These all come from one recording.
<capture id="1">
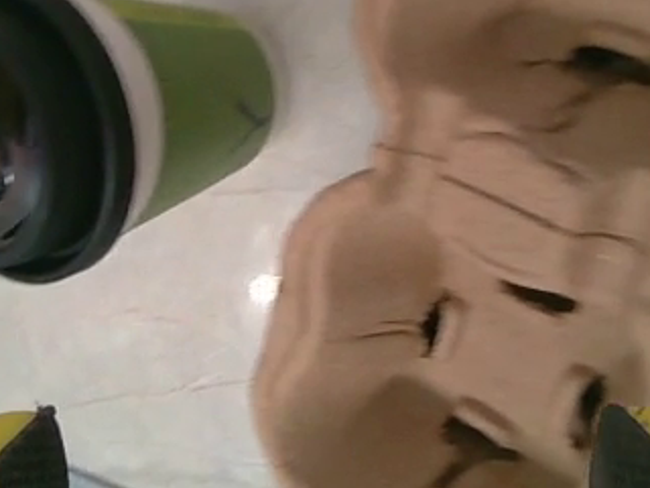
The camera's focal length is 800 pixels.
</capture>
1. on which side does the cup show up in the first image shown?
left
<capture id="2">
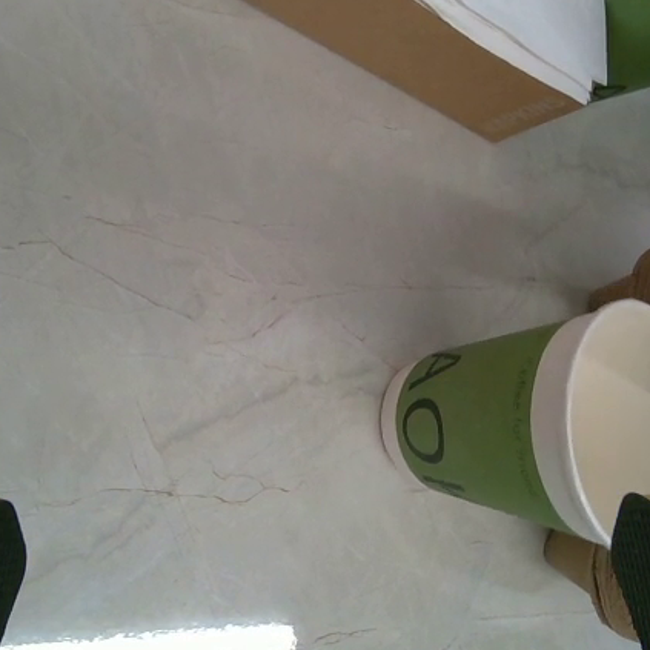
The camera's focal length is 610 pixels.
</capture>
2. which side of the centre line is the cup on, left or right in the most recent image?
right
